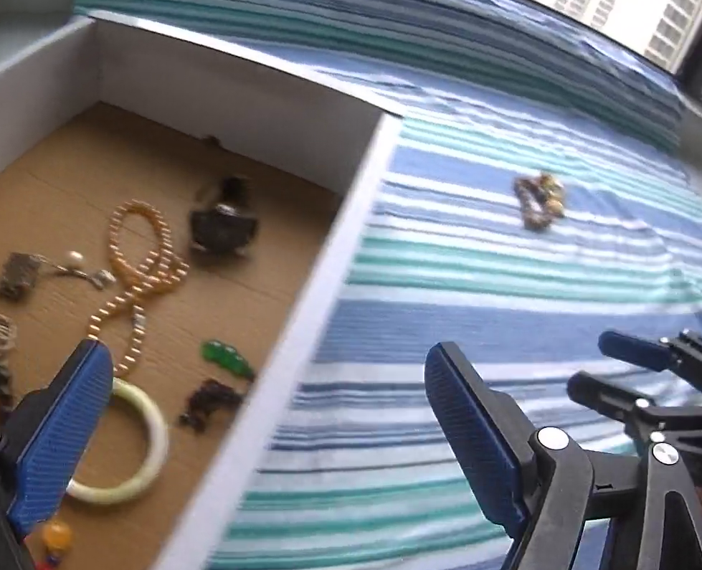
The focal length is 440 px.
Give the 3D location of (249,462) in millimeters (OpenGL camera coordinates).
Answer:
(-35, -68, -155)

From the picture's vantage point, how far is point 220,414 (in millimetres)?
253

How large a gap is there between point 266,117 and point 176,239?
12.8 cm

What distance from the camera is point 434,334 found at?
0.340 m

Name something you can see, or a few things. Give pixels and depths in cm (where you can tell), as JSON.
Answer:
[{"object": "white box", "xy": [328, 254], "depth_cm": 22.2}, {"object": "black watch", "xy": [223, 222], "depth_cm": 30.5}, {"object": "orange bead necklace", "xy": [141, 269]}, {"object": "pale bangle", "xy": [133, 461]}, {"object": "gold charm", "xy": [539, 199], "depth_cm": 48.3}, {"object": "metal pendant chain", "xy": [19, 274]}]

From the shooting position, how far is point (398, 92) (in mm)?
539

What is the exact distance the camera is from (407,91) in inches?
21.53

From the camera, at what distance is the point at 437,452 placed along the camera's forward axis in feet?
0.934

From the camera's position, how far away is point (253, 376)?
273 millimetres

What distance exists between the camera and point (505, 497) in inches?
3.04

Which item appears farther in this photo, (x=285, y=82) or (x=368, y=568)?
(x=285, y=82)

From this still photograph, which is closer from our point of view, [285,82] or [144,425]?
[144,425]

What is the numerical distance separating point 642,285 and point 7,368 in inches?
24.72

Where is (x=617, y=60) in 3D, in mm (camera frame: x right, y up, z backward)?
(530, 388, -650)

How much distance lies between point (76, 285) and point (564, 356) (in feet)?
1.316

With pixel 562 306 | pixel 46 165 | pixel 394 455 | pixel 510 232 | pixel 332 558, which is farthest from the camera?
pixel 510 232

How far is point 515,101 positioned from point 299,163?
0.445 m

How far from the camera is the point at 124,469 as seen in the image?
21.5 cm
